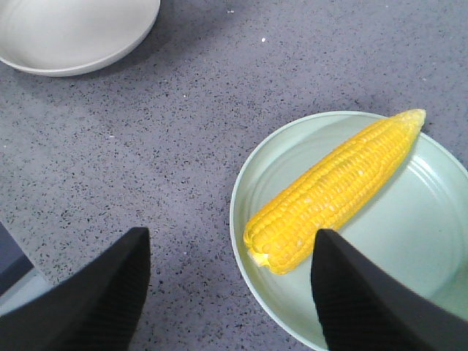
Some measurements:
L/R offset from the fingertips to the cob at (325, 197) (cm; count right as positive): 6.7
gripper-frame up/down to the white plate at (54, 38) (cm; count up as positive): 5.4
end effector to the green plate at (410, 229) axial (cm): 14.9
the white plate at (54, 38) forward distance from tips along the gripper's pointing direction (cm): 32.7
